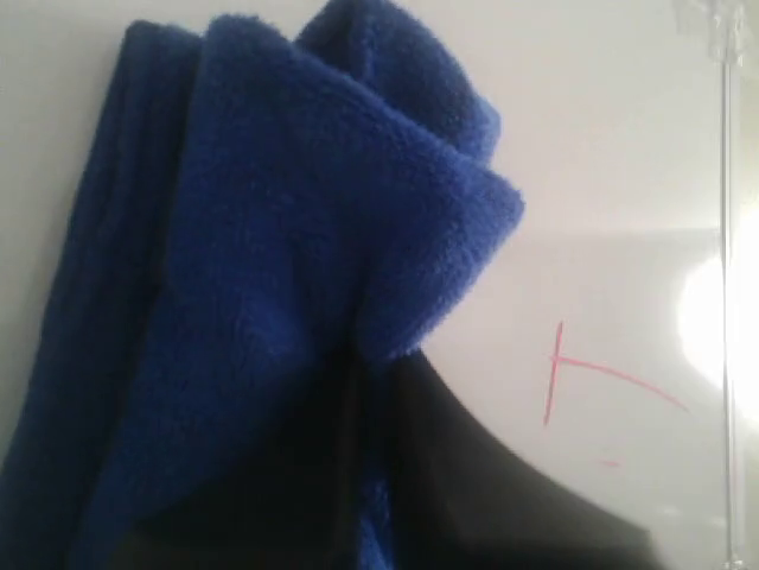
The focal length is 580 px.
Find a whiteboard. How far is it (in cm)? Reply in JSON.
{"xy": [605, 97], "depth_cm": 23.4}
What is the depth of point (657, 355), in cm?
25.2
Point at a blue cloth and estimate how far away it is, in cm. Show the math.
Pixel: (291, 202)
Endpoints: (64, 248), (417, 345)
Apparent size = √((417 - 64)² + (345 - 248)²) = 366 px
True size ≈ 7.0 cm
Distance = focal length · true size / apparent size = 580 · 7.0 / 366 = 11.1 cm
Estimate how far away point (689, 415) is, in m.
0.266
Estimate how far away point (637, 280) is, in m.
0.244
